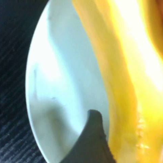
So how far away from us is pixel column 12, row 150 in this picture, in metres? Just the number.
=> 0.146
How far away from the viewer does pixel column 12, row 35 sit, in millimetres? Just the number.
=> 130
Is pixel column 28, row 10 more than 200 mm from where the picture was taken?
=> Nope.
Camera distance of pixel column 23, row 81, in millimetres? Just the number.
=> 136
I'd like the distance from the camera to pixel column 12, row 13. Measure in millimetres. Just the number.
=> 127
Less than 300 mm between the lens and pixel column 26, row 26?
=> Yep.
